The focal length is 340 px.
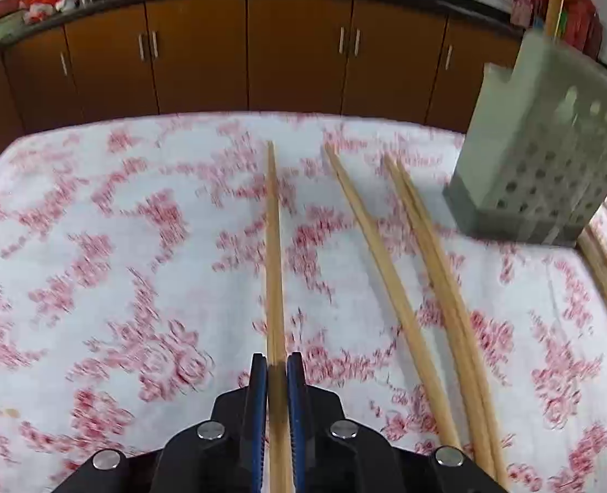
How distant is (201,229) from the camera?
190 mm

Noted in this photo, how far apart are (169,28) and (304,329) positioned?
1.288m

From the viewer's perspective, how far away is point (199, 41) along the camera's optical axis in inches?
41.29

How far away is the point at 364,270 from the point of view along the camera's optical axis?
0.587ft

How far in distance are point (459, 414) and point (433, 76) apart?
1.382 meters

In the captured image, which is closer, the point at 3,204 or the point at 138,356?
the point at 138,356

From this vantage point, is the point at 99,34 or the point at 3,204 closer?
the point at 3,204

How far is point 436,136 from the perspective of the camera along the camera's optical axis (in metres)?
0.306

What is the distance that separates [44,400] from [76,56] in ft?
4.766

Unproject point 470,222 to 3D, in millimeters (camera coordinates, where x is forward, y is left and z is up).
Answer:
(206, -111, 18)

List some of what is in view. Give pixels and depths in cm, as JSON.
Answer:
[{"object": "floral tablecloth", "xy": [58, 279], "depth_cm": 15.4}, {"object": "wooden chopstick", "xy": [274, 252], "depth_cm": 15.9}, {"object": "grey-green perforated utensil holder", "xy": [548, 152], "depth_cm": 15.8}]

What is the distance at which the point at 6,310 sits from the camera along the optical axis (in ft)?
0.437

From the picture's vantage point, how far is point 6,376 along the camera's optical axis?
0.355 ft

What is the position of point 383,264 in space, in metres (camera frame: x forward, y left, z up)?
(0.180, -0.043, -0.009)

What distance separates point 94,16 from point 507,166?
1420 mm

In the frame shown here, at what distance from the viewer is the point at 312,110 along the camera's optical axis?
51.20 inches

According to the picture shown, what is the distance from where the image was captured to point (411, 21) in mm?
1018
